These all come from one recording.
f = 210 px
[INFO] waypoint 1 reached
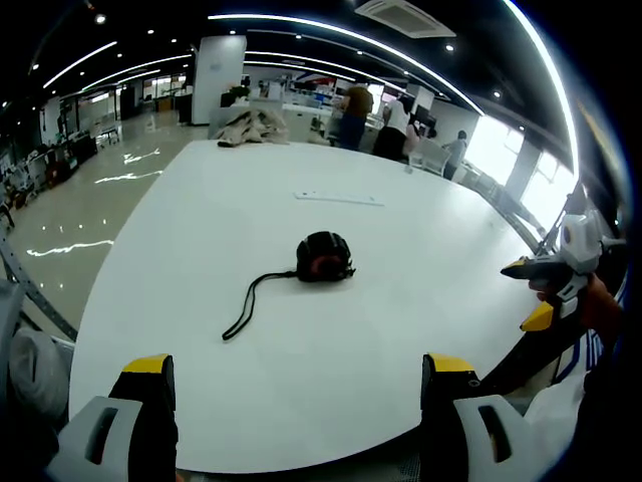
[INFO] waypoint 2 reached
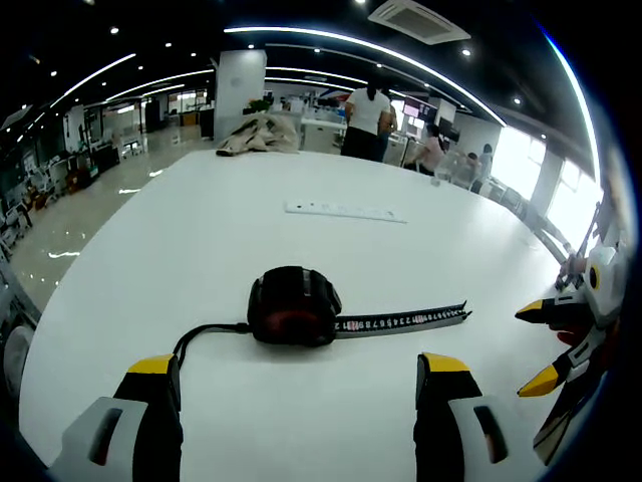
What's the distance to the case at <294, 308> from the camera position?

17.1 centimeters.

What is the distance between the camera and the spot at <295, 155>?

82.8 centimeters.

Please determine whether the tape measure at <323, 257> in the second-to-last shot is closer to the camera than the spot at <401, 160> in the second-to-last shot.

Yep.

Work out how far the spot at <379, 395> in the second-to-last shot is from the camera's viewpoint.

24.0 centimeters.

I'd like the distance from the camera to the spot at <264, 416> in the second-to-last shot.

20.1 centimeters.

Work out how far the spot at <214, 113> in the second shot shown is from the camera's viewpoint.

421.9 centimeters.

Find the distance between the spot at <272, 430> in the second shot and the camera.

14.2 centimeters.

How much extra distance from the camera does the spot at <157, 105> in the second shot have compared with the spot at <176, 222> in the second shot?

349.2 centimeters.

